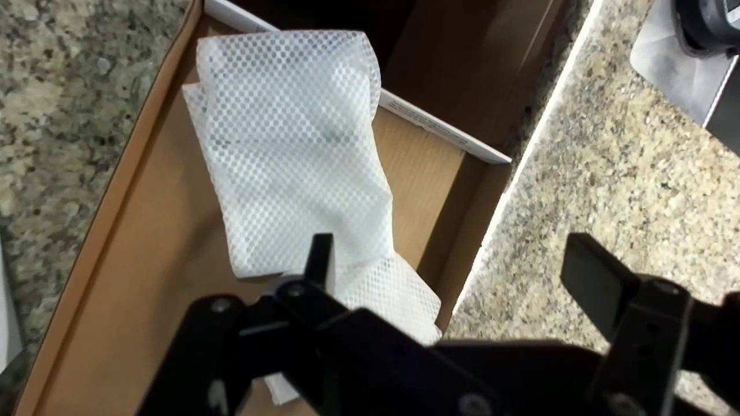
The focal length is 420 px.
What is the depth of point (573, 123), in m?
0.505
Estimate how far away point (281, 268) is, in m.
0.367
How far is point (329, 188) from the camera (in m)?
0.365
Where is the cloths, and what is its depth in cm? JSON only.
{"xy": [294, 145], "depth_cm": 35.0}
